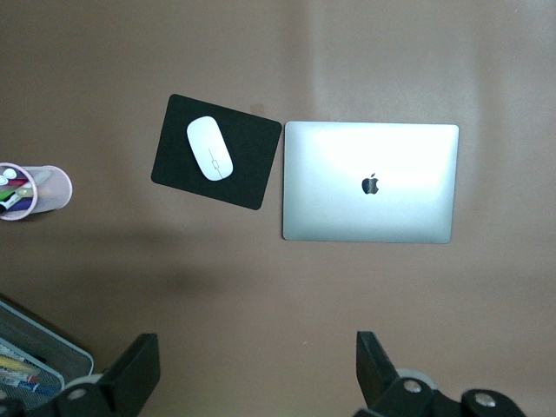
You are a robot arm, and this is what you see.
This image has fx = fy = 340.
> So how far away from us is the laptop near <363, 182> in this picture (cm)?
59.6 cm.
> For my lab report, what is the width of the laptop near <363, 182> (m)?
0.209 m.
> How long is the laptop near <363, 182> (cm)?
30.1 cm.
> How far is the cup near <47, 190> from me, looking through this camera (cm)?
56.9 cm.
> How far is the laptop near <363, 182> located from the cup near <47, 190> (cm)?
54.5 cm.
